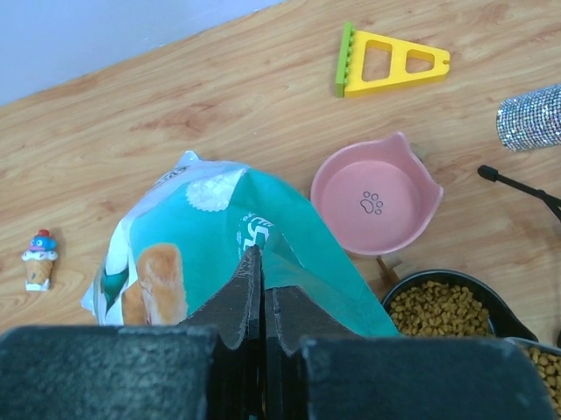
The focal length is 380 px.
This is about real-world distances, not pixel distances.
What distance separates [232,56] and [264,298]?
1.718 feet

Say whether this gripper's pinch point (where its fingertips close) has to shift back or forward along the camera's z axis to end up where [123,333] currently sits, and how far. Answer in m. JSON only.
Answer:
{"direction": "back", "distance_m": 0.115}

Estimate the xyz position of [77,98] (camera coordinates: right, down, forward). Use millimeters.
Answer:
(-318, -175, 579)

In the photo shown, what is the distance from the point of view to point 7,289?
496 mm

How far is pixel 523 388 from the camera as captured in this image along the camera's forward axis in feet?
0.11

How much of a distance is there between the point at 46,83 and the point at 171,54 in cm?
21.2

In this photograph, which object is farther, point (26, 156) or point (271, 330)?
point (26, 156)

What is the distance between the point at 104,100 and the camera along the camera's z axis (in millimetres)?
568

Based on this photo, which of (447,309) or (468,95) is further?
(468,95)

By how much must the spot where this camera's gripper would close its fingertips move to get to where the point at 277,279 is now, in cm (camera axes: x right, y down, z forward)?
(0.6, 0.1, -4.0)

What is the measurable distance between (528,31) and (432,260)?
0.32m

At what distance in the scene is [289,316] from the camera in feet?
0.27

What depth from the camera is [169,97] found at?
549mm

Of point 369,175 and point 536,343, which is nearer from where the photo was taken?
point 536,343

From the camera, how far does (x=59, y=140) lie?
1.836ft

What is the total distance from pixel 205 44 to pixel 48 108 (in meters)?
0.27

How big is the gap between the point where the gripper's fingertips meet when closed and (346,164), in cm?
31.0

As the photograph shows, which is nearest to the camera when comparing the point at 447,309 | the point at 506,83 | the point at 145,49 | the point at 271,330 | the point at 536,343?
the point at 271,330

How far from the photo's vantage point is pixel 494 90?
1.544 ft

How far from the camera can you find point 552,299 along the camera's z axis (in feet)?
1.28

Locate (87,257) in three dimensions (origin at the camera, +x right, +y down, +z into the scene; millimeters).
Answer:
(-257, 63, 491)

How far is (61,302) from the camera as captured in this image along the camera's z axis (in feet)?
1.57

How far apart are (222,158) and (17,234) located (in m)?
0.31

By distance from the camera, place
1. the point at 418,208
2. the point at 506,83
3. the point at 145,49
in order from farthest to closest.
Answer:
1. the point at 145,49
2. the point at 506,83
3. the point at 418,208

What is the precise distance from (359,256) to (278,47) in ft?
1.08

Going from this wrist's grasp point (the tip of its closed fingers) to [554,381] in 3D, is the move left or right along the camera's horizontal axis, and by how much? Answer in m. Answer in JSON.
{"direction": "right", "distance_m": 0.218}

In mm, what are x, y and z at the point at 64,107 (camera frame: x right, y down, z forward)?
(-339, -161, 578)
